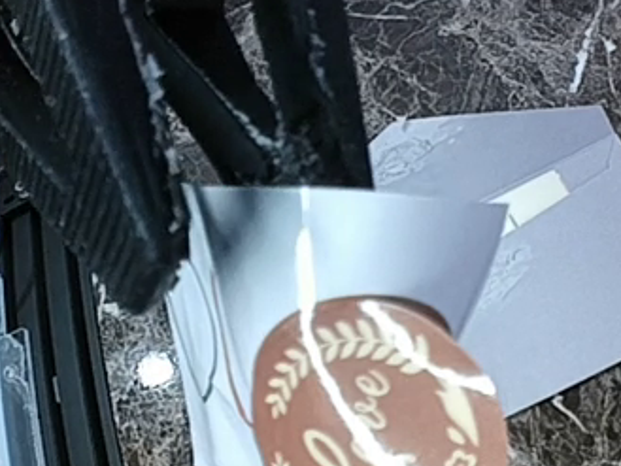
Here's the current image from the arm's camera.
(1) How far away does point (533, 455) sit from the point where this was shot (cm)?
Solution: roughly 27.9 cm
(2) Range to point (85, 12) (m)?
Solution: roughly 0.059 m
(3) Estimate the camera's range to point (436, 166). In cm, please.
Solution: roughly 34.8 cm
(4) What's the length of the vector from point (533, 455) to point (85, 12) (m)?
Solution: roughly 0.284 m
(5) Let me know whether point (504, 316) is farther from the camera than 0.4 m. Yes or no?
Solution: no
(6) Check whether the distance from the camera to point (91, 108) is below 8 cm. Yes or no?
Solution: yes
